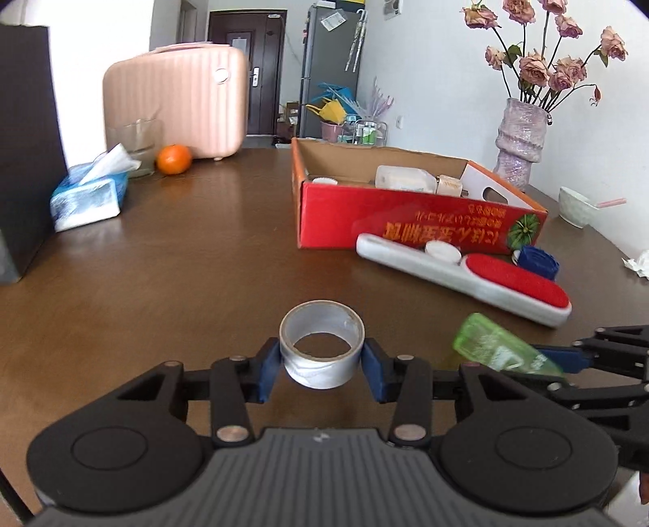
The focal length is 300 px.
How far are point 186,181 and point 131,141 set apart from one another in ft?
0.509

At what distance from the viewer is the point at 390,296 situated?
252mm

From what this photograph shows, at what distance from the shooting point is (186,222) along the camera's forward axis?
0.325 metres

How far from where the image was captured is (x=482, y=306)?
0.250 metres

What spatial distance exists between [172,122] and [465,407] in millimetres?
596

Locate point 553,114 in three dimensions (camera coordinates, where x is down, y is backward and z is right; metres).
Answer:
(-0.477, -0.626, 0.705)

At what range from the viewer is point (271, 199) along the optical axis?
1.301ft

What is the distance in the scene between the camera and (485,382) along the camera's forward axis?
0.272 ft

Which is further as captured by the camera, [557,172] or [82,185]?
[557,172]

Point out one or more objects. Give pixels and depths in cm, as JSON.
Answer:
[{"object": "red cardboard box", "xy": [406, 219], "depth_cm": 29.1}, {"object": "tape roll", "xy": [323, 349], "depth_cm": 19.8}, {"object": "brown table", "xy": [183, 264], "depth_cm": 26.0}]

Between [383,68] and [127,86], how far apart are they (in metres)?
2.174

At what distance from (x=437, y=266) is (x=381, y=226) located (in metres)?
0.069

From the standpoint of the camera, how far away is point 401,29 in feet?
5.142

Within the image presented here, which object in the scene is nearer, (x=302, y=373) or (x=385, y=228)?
(x=302, y=373)

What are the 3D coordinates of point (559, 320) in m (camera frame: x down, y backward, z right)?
(0.047, -0.219, 0.224)

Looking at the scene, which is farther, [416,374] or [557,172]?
[557,172]

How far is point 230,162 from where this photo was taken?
532 millimetres

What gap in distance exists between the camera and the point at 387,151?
1.514 feet
